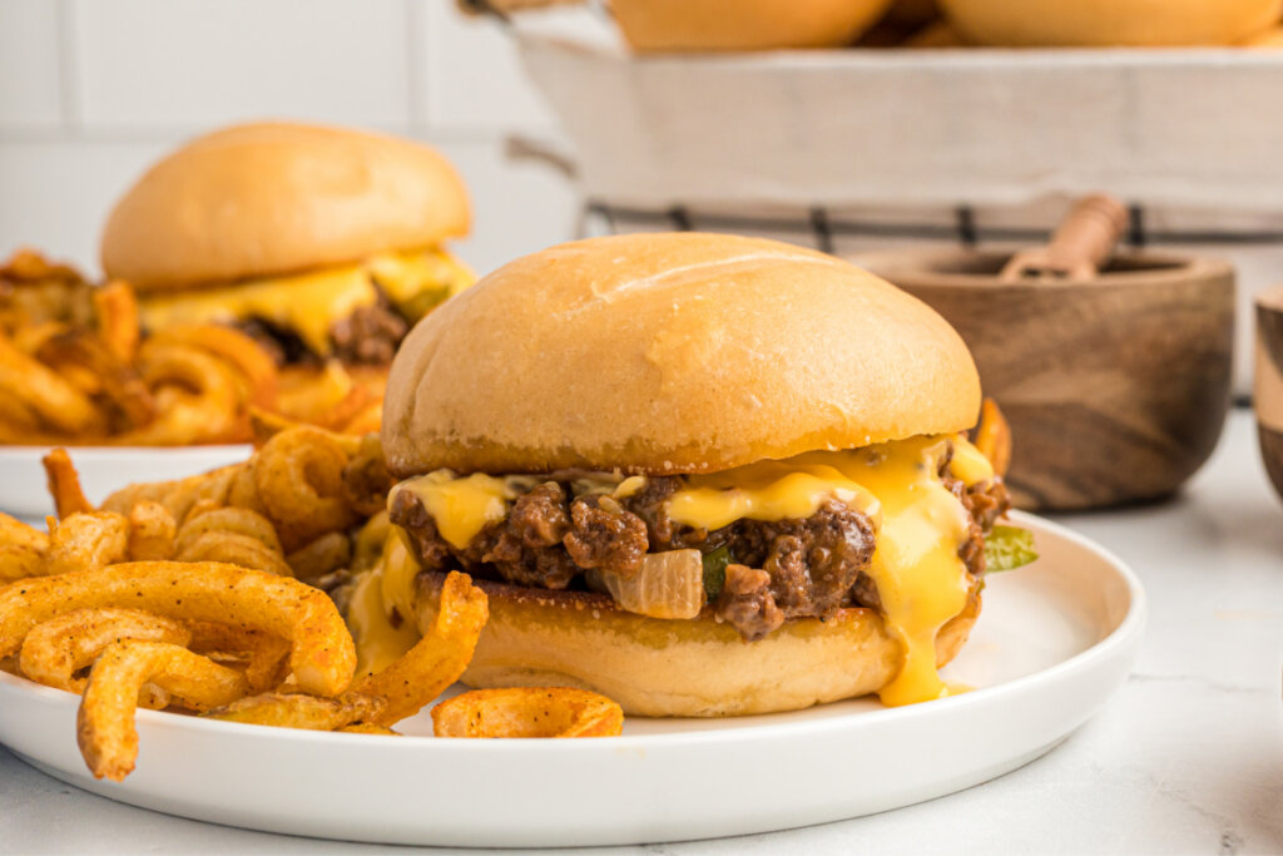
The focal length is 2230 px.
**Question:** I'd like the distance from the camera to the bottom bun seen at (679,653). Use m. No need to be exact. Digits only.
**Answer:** 0.41

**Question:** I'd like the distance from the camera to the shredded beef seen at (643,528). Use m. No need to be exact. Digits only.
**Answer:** 0.40

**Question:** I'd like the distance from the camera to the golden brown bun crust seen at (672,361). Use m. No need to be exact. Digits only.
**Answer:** 0.40

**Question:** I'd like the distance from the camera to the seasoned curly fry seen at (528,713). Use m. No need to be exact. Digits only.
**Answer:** 0.38

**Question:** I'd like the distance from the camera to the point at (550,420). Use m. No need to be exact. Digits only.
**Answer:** 0.40

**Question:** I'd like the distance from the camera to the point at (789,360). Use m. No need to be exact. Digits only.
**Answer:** 0.40

